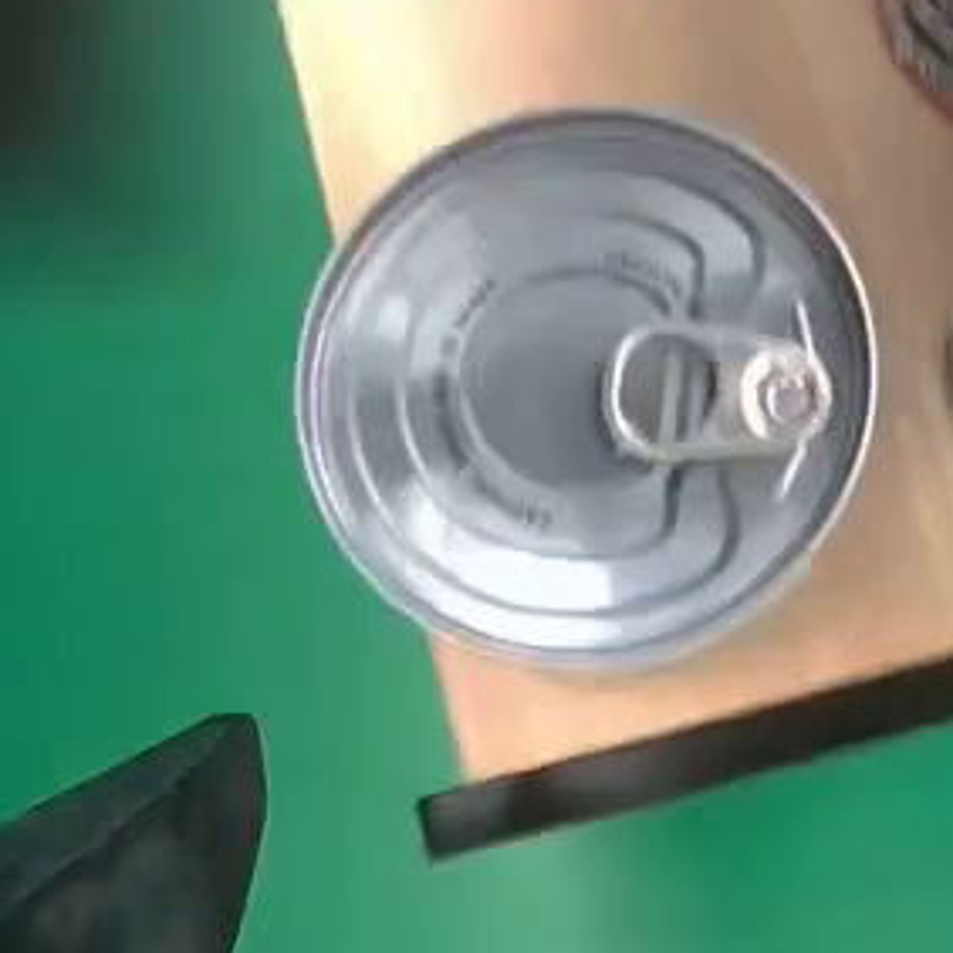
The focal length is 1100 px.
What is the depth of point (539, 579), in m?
0.16
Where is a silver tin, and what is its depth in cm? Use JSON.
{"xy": [582, 376], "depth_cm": 16.9}
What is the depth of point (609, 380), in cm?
16.6
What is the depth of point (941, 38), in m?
0.21
